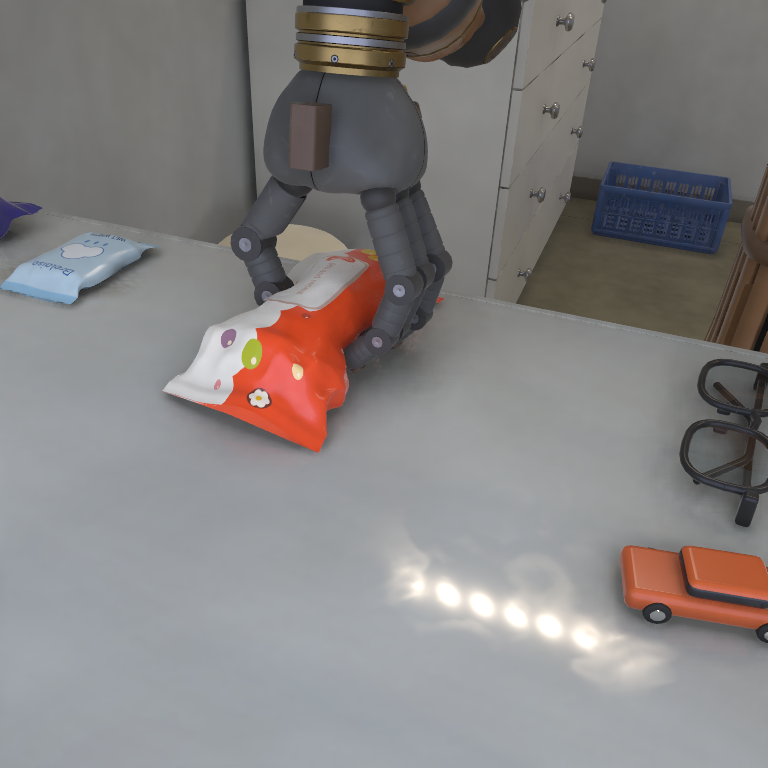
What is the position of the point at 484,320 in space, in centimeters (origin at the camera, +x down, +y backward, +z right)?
(-4.4, -50.9, 7.0)

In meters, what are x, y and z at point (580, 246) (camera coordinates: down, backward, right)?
(-0.443, -2.345, 0.633)

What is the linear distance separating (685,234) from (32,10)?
209.6 centimetres

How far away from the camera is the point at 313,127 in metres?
0.352

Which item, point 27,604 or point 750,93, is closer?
point 27,604

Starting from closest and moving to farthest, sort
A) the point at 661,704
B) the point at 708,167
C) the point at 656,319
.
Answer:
the point at 661,704
the point at 656,319
the point at 708,167

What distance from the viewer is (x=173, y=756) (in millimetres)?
243

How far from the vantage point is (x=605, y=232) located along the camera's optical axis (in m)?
2.407

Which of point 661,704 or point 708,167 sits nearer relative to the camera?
point 661,704

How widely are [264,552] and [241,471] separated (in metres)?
0.057

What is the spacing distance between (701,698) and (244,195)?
4.694 ft

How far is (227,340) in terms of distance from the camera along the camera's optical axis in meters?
0.408

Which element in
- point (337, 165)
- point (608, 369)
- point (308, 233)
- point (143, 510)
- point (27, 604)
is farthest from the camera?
point (308, 233)

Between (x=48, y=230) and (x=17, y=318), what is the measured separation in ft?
0.515

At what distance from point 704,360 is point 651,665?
0.834 ft

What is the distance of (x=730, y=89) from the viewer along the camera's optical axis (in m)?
2.395

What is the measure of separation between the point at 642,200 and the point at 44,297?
2.165m

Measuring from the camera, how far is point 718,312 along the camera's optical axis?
100.1 cm

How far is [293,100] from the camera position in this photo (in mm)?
384

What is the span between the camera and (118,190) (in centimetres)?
116.7

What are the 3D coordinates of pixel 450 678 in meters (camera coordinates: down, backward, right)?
(0.110, -0.272, 0.025)

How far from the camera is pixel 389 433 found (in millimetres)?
396

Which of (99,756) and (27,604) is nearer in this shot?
(99,756)
